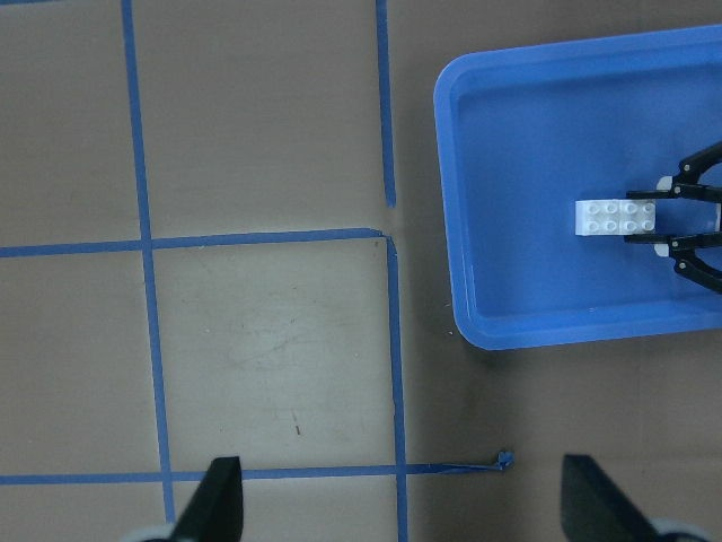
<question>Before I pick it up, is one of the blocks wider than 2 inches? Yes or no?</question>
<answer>no</answer>
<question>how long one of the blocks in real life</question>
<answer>around 2.7 inches</answer>
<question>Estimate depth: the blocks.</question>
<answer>around 18.8 inches</answer>
